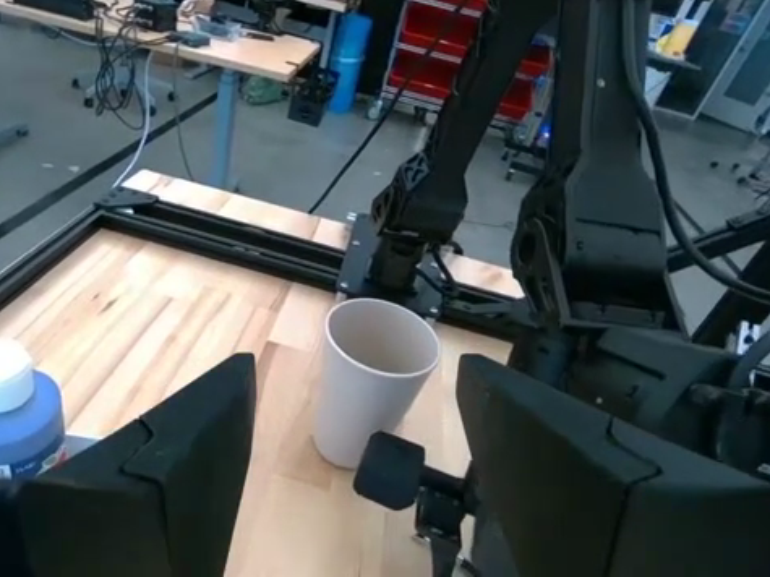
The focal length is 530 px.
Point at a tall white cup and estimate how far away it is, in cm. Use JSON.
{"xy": [381, 352], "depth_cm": 41.0}
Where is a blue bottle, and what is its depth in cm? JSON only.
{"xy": [4, 412], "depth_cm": 23.6}
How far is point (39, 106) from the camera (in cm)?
305.6
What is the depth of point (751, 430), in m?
0.22
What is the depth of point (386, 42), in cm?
398.9
